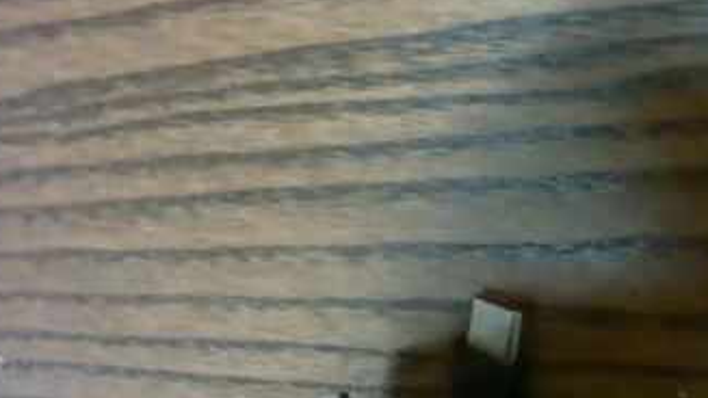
closer to camera (pixel (618,14) vs pixel (11,223))	pixel (618,14)
line length pixel (618,14) to pixel (375,202)	2 inches
camera range to pixel (161,306)	5 inches
viewer distance to pixel (16,189)	6 inches
pixel (375,202) depth (from camera)	4 inches
nearer the camera, pixel (273,50) or pixel (33,74)	pixel (273,50)
